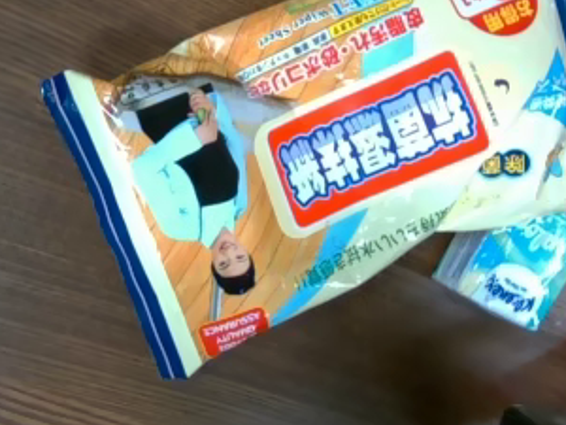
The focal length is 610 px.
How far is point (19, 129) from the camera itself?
0.245 metres

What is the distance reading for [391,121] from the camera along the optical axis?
0.254 meters

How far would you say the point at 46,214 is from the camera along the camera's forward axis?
255 millimetres

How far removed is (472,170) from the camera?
26.2cm

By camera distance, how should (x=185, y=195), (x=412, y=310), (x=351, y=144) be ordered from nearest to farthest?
(x=185, y=195), (x=351, y=144), (x=412, y=310)

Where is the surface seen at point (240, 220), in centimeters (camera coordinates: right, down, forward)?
(-1.7, 0.3, 24.1)

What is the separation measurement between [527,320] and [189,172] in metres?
0.181

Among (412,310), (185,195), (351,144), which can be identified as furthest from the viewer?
(412,310)

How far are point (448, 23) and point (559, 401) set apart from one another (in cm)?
22.7

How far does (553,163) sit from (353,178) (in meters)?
0.085

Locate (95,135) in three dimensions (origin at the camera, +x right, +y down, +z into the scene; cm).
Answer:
(-7.0, -2.9, 22.0)

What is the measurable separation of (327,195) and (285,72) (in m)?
0.052

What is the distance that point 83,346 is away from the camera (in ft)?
0.896

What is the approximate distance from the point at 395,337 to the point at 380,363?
0.016 m

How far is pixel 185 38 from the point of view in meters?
0.258

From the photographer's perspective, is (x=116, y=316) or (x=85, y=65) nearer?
(x=85, y=65)

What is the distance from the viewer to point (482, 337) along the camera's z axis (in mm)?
337

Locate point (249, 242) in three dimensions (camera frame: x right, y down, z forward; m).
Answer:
(-0.014, 0.012, 0.244)

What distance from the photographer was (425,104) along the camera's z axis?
0.832 feet

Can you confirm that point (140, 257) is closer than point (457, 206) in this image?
Yes

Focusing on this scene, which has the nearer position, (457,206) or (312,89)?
(312,89)

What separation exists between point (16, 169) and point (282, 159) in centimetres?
11.2

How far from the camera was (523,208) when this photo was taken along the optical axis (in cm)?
27.5
